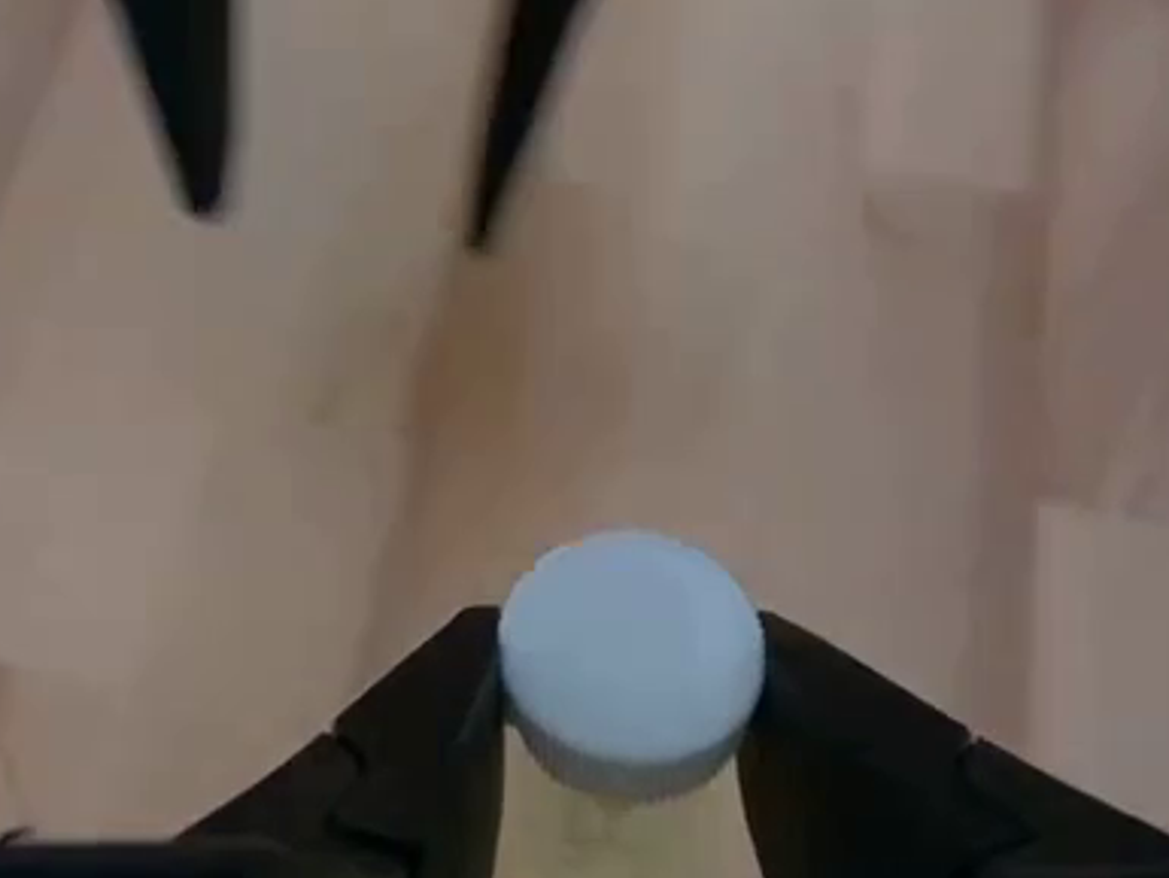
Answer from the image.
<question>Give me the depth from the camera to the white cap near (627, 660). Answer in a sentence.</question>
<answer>The depth of the white cap near (627, 660) is 95 mm.</answer>
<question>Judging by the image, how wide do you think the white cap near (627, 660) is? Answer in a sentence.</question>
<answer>The real-world width of the white cap near (627, 660) is close to 25 mm.</answer>
